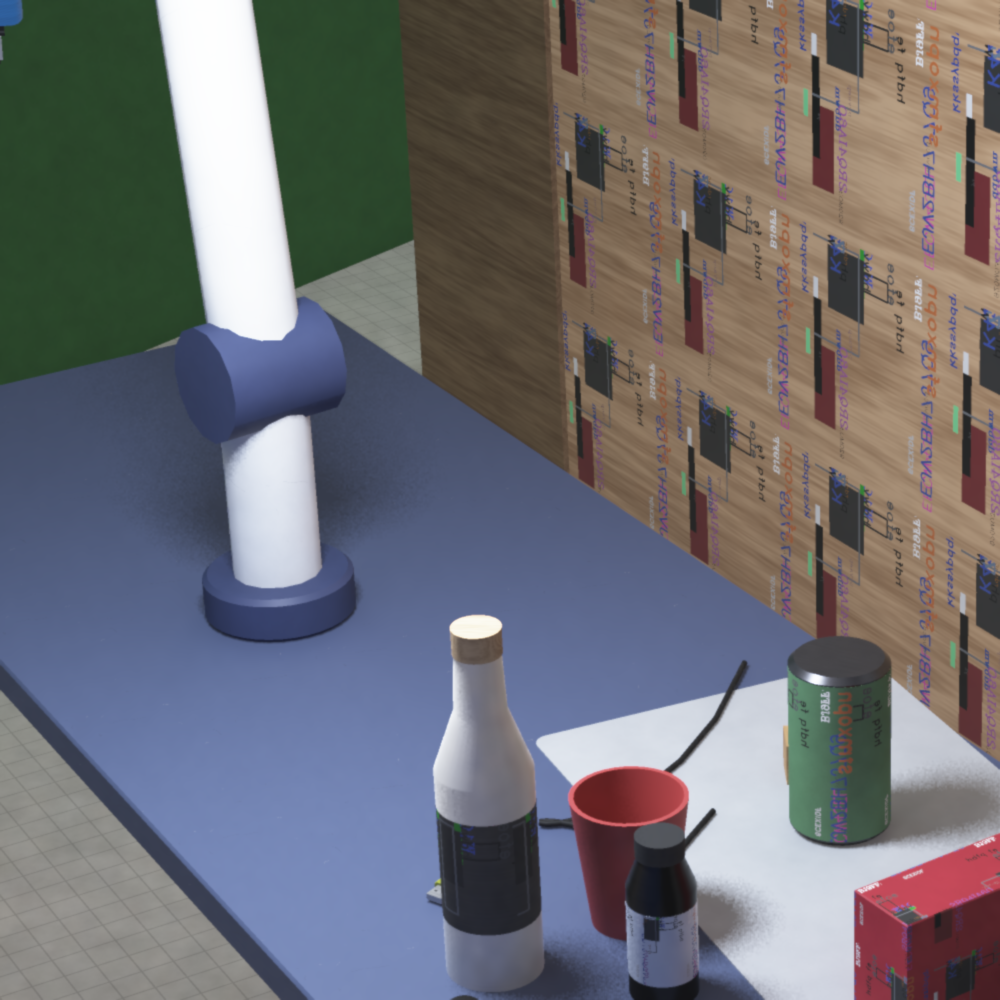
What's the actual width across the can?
0.2 feet or so.

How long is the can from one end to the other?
Maybe 0.4 feet.

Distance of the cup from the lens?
It's roughly 6.2 feet from the lens.

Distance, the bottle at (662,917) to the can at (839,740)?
Estimated: 0.7 feet.

